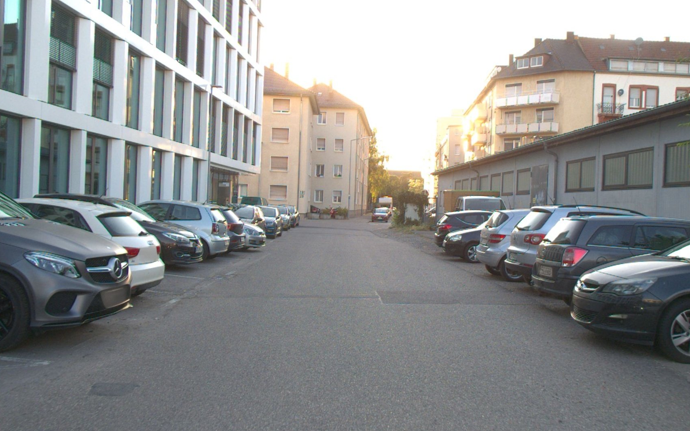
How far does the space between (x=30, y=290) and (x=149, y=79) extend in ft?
70.1

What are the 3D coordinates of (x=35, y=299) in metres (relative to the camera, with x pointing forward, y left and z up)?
(6.41, 2.99, -0.77)

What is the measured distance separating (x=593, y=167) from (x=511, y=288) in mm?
9532

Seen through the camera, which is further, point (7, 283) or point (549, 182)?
point (549, 182)

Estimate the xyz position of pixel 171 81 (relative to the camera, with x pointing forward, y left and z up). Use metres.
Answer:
(28.94, 7.66, 5.63)

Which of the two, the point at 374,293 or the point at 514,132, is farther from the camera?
the point at 514,132

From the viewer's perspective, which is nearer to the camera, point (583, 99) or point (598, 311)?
point (598, 311)

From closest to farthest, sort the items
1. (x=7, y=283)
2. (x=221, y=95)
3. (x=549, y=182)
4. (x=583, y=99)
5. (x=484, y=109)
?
(x=7, y=283)
(x=549, y=182)
(x=221, y=95)
(x=583, y=99)
(x=484, y=109)

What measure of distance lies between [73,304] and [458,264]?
12992 millimetres

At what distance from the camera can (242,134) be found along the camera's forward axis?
42.2m

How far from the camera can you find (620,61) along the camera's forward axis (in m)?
66.0

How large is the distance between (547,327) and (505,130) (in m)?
63.7

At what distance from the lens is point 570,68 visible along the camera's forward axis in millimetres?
65155

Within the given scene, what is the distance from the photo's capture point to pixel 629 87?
66004 millimetres

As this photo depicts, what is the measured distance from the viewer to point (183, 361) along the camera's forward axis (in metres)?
6.51

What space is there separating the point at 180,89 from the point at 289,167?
34.2m

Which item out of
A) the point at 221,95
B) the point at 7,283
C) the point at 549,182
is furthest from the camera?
the point at 221,95

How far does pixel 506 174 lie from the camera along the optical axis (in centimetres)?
3027

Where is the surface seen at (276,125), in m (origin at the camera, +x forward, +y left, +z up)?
(65.70, 6.87, 8.57)

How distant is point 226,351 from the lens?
6997 mm

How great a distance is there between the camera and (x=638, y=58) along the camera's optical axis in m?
65.7

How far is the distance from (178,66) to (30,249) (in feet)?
80.3

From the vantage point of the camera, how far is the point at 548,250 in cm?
996
